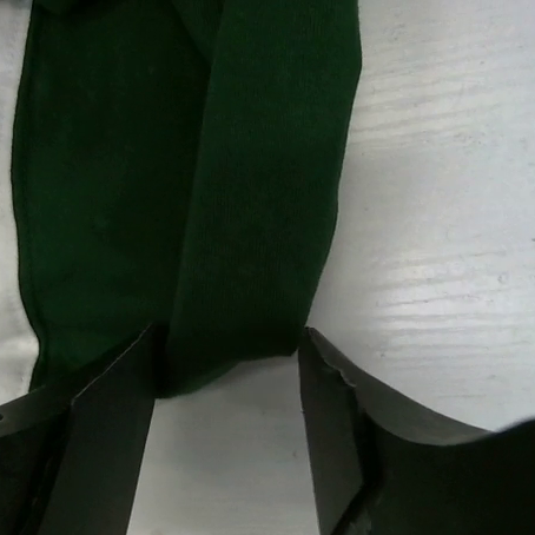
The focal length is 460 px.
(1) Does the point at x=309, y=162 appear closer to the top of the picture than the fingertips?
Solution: yes
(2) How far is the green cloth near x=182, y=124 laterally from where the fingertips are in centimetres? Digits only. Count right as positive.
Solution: -1.6
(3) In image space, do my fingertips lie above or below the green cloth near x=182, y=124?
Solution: below
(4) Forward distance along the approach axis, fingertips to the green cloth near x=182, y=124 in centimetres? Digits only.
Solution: 5.2
